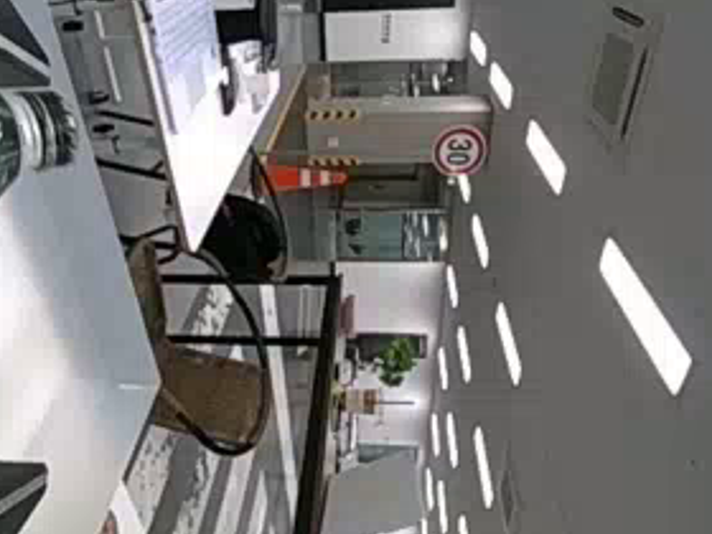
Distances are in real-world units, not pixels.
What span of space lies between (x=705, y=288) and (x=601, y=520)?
6.309 ft

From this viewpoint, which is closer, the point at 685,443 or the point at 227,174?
the point at 227,174

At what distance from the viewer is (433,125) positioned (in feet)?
27.50

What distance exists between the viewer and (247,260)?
177.4 cm

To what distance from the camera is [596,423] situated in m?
4.08

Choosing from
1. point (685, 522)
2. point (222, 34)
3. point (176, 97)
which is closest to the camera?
point (176, 97)

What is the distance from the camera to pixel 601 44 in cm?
427.9

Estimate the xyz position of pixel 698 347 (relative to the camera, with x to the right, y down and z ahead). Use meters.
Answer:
(1.739, 0.412, 2.951)

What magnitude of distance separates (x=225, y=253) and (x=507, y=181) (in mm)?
5914

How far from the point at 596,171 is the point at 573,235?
620 millimetres

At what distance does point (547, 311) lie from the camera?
17.371 feet

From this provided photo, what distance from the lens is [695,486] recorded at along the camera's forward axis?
288.8cm

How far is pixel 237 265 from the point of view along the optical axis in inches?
69.77

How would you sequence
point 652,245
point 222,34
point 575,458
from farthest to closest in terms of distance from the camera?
point 575,458 > point 652,245 > point 222,34

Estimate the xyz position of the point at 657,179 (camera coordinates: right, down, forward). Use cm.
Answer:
(177.8, -52.1, 342.6)

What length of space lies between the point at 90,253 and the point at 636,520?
3892mm

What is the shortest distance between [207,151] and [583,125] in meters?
4.13

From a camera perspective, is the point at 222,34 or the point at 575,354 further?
the point at 575,354

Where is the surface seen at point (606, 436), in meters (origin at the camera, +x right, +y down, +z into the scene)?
(1.714, 1.170, 3.920)

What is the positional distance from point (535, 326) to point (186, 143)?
5.01 metres

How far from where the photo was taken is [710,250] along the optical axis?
2885 millimetres

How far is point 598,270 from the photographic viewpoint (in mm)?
4222

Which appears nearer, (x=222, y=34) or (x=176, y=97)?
(x=176, y=97)
